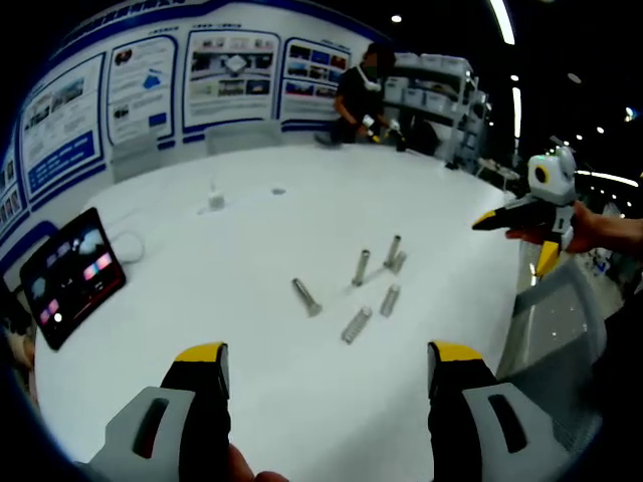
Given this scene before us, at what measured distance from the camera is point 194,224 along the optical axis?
0.38 meters

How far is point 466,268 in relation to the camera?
0.36 meters

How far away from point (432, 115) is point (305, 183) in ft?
8.15

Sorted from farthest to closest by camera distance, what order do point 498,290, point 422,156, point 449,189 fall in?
point 422,156
point 449,189
point 498,290

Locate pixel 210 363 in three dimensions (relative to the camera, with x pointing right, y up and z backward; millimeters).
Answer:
(-51, -52, -75)

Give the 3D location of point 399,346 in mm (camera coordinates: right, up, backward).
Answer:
(90, -121, -226)

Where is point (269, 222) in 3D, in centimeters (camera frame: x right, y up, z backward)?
(-11.1, 4.8, -41.7)

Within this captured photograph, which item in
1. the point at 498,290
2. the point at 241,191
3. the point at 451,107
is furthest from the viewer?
the point at 451,107

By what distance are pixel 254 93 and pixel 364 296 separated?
7.322 ft

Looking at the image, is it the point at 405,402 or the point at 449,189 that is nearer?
the point at 405,402

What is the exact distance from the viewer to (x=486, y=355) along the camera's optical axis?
20.6 centimetres

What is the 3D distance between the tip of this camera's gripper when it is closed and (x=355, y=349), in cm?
12.5

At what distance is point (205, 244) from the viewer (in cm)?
33.8

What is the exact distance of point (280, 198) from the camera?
0.51 meters

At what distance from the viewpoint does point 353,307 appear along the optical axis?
0.27m

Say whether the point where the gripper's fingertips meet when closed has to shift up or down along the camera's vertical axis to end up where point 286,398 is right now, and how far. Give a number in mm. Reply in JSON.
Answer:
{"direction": "down", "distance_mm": 90}

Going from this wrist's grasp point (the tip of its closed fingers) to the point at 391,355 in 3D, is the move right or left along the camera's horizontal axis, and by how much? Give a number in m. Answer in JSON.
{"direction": "right", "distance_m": 0.074}

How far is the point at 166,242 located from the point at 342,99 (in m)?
1.51

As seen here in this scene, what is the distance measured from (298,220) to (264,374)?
30.9cm

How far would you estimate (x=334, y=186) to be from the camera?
0.62 meters

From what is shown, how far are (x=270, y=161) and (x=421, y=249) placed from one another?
2.184ft

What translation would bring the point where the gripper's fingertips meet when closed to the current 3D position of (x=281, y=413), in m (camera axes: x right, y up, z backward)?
(-0.044, -0.100, -0.038)

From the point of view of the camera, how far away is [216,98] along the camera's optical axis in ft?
4.74

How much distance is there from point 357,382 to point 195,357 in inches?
6.77

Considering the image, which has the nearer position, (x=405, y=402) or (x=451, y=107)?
(x=405, y=402)

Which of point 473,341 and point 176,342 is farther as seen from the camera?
point 473,341

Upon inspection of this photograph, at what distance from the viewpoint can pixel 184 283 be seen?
261 millimetres
